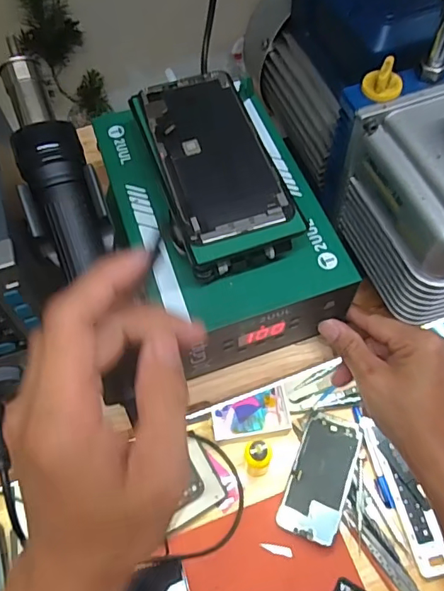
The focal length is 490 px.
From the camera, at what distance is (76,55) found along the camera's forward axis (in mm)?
1443

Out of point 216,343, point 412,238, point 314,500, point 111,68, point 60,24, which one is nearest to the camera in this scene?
point 412,238

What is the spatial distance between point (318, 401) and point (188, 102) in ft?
1.529

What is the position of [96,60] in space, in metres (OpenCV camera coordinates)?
(-0.385, -0.717, 1.480)

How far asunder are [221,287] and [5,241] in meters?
0.147

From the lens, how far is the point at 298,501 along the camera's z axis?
62.6 centimetres

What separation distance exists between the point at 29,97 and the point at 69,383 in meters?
0.228

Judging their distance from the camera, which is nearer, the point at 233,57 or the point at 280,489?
the point at 233,57

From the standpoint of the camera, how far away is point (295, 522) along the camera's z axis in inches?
24.14

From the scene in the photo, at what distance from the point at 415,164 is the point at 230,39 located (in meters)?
0.272

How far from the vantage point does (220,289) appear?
0.355 metres

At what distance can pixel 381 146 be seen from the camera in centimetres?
32.7

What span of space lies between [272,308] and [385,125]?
0.481 feet

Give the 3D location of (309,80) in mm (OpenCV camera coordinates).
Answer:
(74, -182, 411)

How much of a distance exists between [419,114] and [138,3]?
1.320 m

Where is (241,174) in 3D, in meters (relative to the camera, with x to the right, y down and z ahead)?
(0.014, -0.084, 0.337)

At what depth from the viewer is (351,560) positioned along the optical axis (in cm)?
59.7

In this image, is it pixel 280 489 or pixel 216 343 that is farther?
pixel 280 489

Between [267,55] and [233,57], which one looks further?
[233,57]

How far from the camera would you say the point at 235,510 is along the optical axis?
2.068 ft

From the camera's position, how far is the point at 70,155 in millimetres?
320

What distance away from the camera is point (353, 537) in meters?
0.607

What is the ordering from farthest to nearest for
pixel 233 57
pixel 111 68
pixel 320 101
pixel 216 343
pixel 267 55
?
pixel 111 68, pixel 233 57, pixel 267 55, pixel 320 101, pixel 216 343
